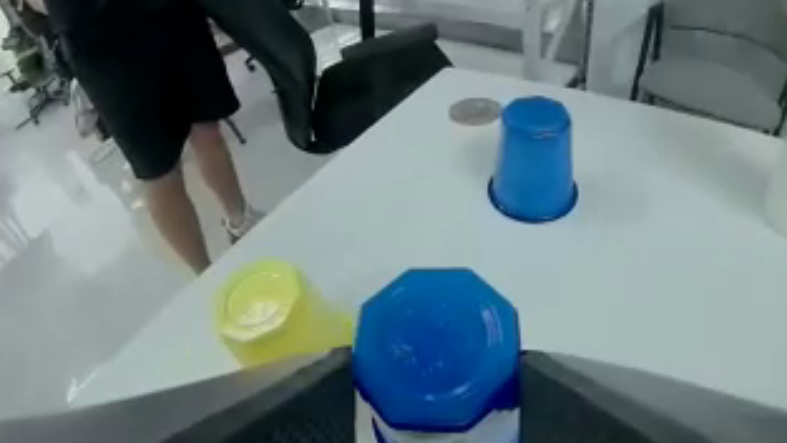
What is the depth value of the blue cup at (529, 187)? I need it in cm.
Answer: The blue cup at (529, 187) sits about 26.6 centimetres away.
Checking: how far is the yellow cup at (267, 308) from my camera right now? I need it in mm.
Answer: It's about 159 millimetres away.
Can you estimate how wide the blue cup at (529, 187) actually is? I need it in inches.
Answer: 2.1 inches wide.
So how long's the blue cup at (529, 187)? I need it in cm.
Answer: It measures roughly 8.9 centimetres.
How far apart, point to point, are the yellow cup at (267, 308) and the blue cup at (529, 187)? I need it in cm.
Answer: About 18.5 centimetres.
